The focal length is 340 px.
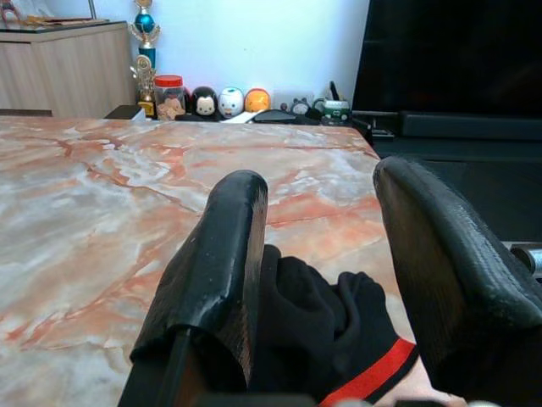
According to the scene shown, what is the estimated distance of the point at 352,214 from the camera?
440 mm

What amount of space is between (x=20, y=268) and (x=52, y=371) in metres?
0.138

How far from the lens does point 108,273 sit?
32.8 cm

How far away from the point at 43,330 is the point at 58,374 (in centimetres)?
4.8

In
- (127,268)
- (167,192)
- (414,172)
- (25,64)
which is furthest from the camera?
(25,64)

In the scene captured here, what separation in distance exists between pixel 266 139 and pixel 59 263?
0.437 meters

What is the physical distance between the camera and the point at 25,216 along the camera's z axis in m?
0.408

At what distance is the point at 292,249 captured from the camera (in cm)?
37.1

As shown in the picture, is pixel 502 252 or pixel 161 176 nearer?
pixel 502 252

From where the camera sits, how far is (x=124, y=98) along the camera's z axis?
3.870ft

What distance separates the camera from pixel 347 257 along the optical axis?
0.363 metres

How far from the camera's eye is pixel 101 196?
0.456 m

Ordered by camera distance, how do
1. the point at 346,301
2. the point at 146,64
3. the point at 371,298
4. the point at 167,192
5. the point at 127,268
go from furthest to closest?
1. the point at 146,64
2. the point at 167,192
3. the point at 127,268
4. the point at 371,298
5. the point at 346,301

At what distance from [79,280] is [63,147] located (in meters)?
0.388

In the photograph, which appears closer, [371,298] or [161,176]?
[371,298]

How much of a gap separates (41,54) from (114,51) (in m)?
0.380

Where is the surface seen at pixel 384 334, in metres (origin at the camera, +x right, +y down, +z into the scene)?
(0.088, 0.106, 0.261)

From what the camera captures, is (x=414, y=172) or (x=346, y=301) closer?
(x=414, y=172)

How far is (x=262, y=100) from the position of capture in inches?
50.09

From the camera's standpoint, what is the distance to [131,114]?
1.069m

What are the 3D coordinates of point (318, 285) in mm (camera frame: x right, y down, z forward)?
(31, 57, 221)

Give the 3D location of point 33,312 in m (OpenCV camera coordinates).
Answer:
(-0.199, 0.097, 0.283)

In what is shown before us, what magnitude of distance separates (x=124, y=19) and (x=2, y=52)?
552mm
